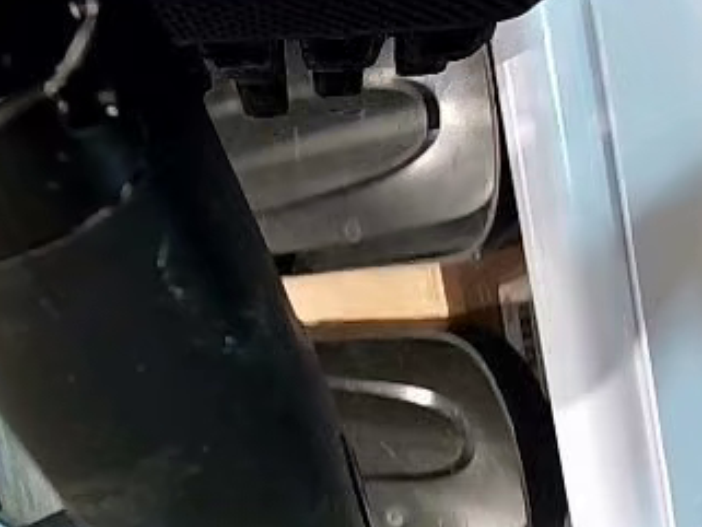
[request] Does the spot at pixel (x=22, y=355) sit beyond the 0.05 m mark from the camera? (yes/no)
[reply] Yes
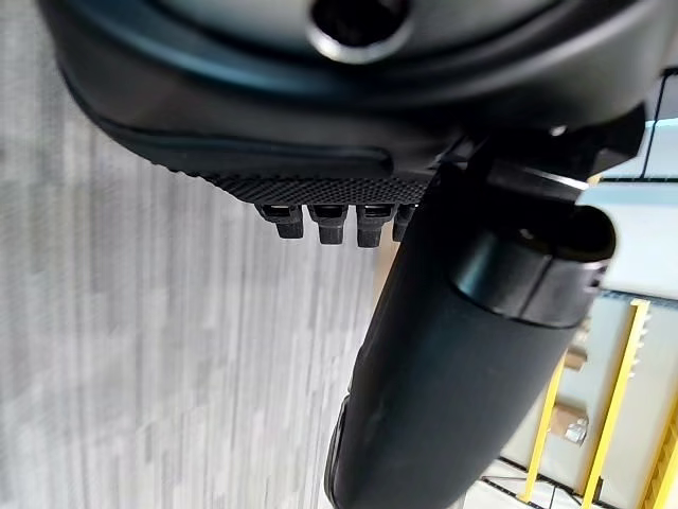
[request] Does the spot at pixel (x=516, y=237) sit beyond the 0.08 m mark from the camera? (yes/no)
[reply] No
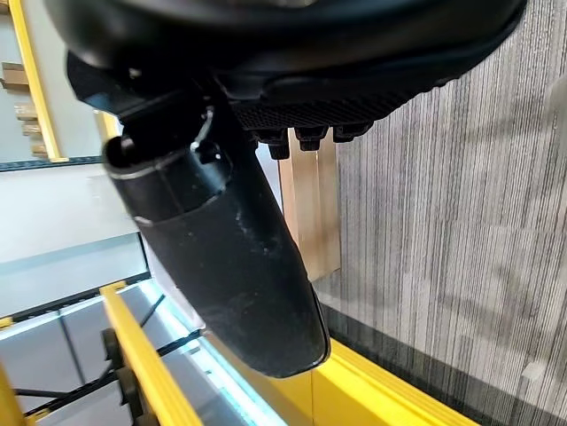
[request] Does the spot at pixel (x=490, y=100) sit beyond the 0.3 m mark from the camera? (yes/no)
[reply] Yes
